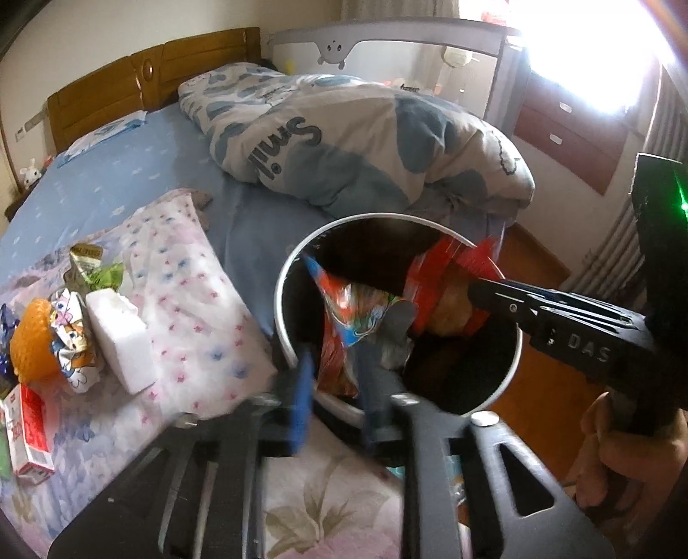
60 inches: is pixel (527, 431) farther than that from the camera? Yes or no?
no

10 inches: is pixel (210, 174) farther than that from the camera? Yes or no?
yes

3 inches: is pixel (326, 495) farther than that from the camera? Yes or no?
yes

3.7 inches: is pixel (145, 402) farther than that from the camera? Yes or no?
yes

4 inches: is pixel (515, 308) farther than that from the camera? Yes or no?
yes

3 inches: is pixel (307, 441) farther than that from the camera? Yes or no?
yes

